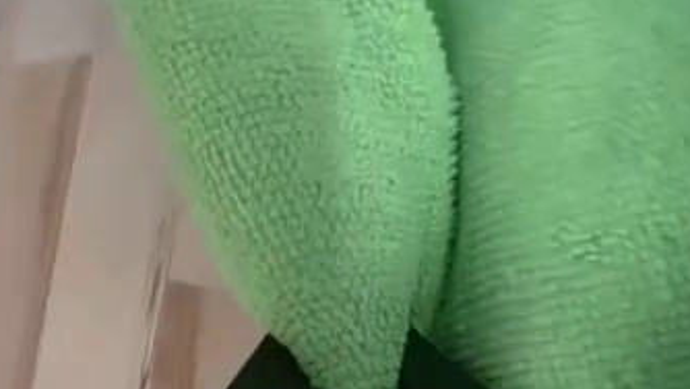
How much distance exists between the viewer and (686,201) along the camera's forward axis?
9.6 cm

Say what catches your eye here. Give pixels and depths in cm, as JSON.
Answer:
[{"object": "green towel", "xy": [364, 363], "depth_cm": 9.2}]

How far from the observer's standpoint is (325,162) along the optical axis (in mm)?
104

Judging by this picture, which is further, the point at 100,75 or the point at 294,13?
the point at 100,75

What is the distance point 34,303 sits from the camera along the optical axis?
165 mm

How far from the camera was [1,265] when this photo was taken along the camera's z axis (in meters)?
0.176

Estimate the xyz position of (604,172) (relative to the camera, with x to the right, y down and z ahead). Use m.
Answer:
(0.037, -0.003, 0.101)

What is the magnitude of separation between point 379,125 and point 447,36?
2.3 centimetres

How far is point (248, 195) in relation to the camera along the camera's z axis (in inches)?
4.01

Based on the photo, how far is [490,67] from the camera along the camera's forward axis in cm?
11.5

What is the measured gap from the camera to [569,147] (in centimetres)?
10.5

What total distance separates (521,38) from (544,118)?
0.015 m

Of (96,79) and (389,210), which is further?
(96,79)

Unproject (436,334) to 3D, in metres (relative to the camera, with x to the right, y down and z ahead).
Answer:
(0.014, 0.022, 0.107)

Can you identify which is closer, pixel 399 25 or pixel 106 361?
pixel 399 25

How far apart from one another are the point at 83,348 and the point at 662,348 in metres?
0.122

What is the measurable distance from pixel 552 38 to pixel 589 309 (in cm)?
4.3

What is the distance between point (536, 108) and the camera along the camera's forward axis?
0.109m
